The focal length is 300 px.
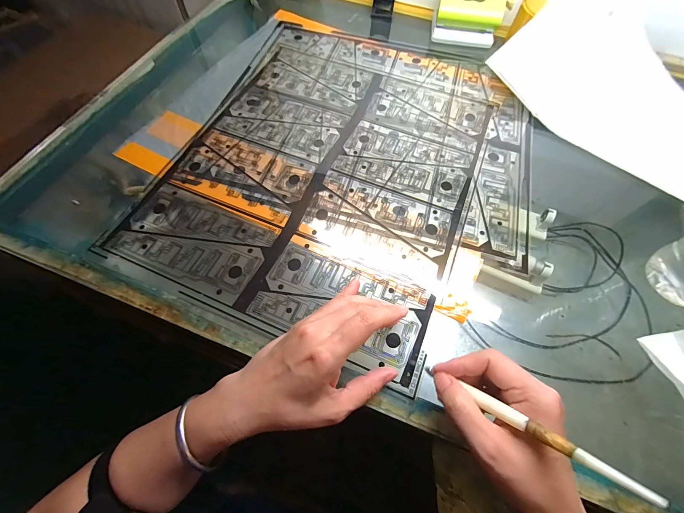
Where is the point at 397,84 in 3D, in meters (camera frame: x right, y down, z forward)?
(0.081, -0.253, 0.437)

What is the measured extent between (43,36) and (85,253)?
881 millimetres

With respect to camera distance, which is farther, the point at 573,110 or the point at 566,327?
the point at 566,327

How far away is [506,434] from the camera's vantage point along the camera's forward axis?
192mm

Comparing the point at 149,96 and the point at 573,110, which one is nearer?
the point at 573,110

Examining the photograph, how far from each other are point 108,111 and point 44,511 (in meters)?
0.449

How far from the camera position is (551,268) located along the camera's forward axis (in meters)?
0.424

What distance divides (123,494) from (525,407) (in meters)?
0.298

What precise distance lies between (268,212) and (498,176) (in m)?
0.278

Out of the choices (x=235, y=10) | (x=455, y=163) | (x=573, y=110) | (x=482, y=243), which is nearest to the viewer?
(x=482, y=243)

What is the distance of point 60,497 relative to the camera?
241mm

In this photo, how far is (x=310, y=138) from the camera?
385 mm

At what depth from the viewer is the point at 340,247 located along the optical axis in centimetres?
31.2

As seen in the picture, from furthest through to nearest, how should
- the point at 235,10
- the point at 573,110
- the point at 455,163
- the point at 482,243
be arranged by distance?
1. the point at 235,10
2. the point at 573,110
3. the point at 455,163
4. the point at 482,243

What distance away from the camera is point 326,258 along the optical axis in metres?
0.306

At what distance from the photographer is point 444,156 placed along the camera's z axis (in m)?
0.376

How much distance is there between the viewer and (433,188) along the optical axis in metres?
0.352

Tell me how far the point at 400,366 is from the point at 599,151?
1.303ft

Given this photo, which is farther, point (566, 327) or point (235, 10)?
point (235, 10)

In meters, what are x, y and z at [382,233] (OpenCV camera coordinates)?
(0.044, -0.025, 0.320)

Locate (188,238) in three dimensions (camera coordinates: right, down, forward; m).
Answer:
(-0.163, -0.019, 0.317)

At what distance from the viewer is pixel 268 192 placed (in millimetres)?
344

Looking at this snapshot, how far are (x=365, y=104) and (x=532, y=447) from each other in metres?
0.413
